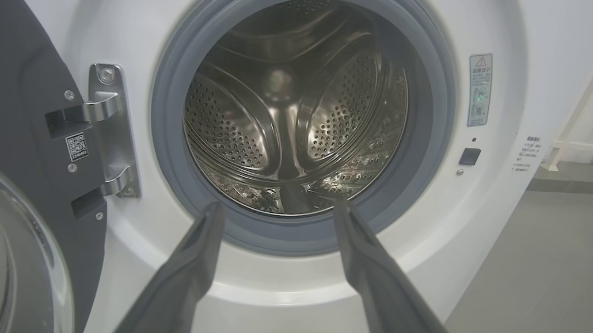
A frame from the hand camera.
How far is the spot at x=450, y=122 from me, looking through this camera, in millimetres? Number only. 325
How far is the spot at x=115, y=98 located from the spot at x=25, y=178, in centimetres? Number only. 10.2
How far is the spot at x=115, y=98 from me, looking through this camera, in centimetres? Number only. 24.1
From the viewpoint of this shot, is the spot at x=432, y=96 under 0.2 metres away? No.
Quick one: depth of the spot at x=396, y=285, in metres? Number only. 0.076
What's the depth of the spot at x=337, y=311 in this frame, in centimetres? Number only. 44.0
